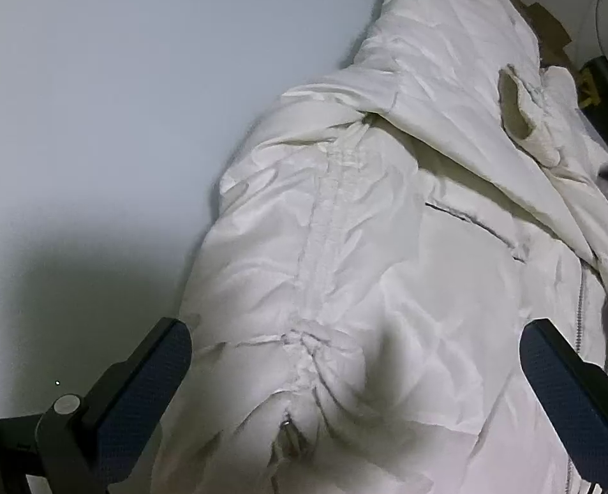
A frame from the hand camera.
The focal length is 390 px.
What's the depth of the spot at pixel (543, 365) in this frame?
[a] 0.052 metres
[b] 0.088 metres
b
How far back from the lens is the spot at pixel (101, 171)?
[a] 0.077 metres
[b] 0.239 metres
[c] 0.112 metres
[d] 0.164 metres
d
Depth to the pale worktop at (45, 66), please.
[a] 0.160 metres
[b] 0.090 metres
a
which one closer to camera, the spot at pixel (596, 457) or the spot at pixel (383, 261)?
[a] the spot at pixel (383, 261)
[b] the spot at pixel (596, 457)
b
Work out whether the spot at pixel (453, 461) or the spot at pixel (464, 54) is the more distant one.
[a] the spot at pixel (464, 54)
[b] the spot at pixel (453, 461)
a
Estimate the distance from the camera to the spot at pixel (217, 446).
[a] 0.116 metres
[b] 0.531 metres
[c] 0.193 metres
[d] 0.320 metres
a
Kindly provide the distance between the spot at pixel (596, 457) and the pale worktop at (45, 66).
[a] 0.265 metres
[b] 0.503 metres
a
